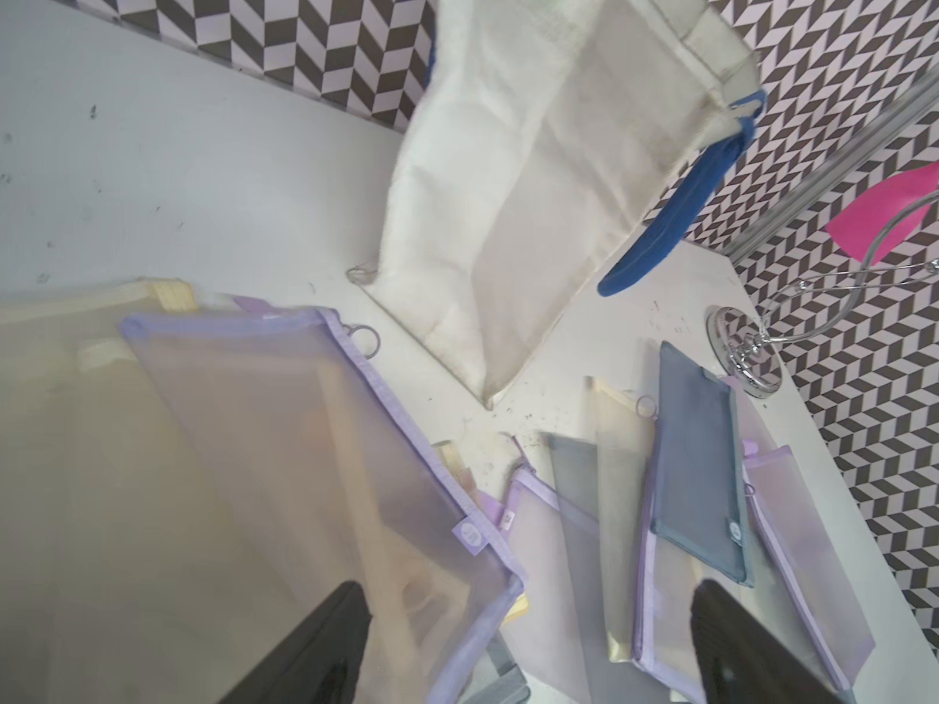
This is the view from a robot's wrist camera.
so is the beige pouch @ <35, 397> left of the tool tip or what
yes
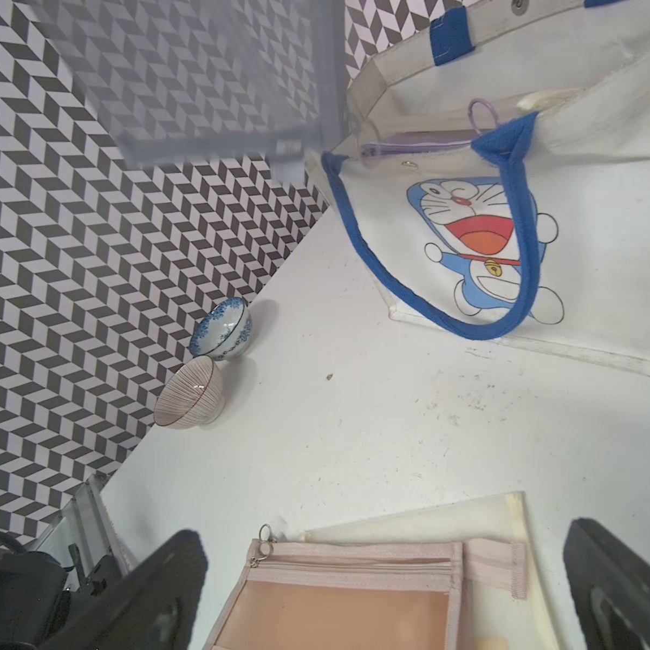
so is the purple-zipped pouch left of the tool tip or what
no
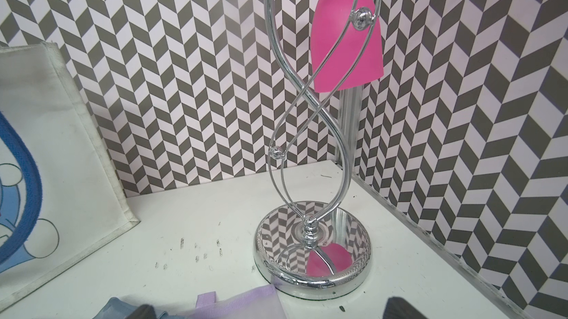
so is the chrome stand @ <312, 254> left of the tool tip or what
no
